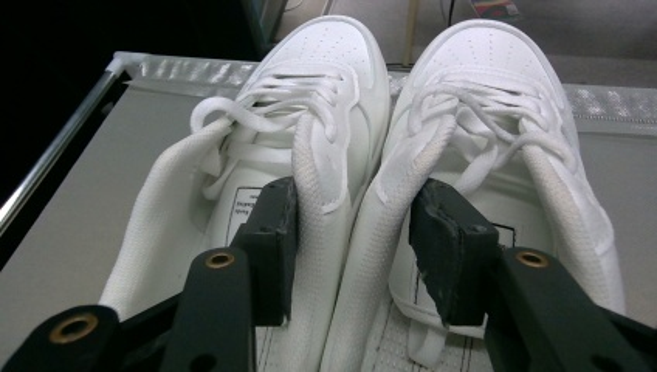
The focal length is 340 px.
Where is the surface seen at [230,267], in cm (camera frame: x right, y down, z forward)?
(-1.9, 1.6, 6.6)

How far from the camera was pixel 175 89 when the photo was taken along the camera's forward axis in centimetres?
30.8

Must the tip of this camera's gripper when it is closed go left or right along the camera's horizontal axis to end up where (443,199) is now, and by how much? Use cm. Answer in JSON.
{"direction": "right", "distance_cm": 2.1}

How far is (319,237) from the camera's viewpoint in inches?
3.59

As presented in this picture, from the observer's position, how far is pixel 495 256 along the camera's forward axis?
0.07 metres

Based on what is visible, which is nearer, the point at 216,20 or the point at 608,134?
the point at 608,134

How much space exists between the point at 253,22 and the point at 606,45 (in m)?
1.41

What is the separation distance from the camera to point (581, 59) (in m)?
1.33

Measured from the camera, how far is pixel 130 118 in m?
0.29

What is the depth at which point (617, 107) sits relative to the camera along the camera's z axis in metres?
0.24

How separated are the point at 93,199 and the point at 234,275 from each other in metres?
0.25

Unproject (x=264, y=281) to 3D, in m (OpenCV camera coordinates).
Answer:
(-0.014, 0.021, 0.074)

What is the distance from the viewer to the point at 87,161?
27.3cm

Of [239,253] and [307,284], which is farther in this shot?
[307,284]

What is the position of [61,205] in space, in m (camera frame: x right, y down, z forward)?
(-0.201, 0.015, 0.252)

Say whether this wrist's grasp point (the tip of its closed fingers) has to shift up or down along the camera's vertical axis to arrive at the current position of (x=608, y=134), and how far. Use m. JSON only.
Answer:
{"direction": "up", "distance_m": 0.042}

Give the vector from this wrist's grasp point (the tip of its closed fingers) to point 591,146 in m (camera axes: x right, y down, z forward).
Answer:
(0.173, -0.034, 0.118)

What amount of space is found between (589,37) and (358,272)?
179.5 cm

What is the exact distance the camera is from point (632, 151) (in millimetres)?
226

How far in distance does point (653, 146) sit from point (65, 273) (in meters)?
0.40

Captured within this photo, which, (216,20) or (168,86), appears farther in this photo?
(216,20)

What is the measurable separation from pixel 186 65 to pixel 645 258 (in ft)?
1.23

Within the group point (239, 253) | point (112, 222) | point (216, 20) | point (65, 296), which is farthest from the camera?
point (216, 20)

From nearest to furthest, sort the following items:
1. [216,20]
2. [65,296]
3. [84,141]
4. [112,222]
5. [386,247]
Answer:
1. [386,247]
2. [65,296]
3. [112,222]
4. [84,141]
5. [216,20]

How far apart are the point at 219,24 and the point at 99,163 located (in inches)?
43.17

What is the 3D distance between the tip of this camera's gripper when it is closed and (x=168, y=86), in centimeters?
27.1

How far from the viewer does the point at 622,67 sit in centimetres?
128.4
